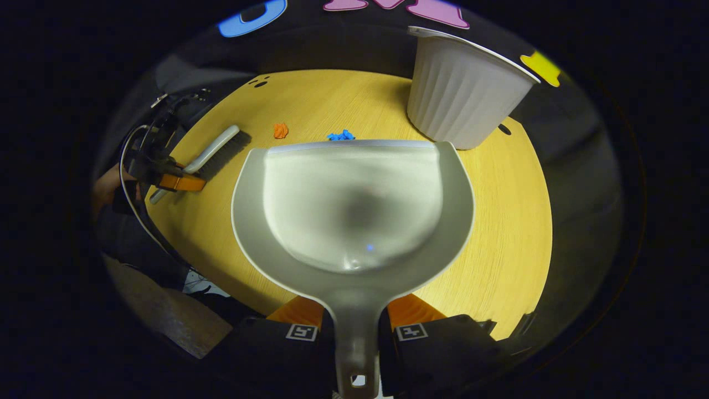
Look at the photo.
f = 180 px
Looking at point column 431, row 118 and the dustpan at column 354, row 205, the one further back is point column 431, row 118.
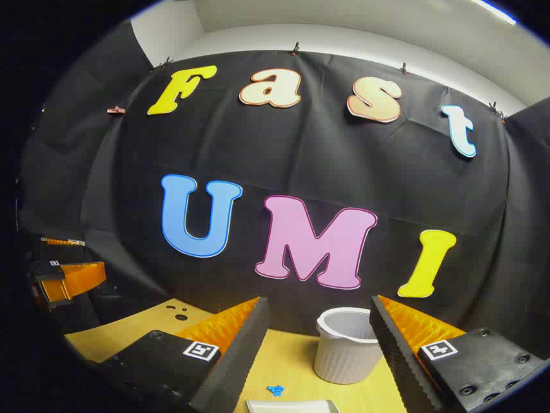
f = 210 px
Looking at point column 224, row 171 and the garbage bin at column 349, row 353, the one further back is point column 224, row 171.
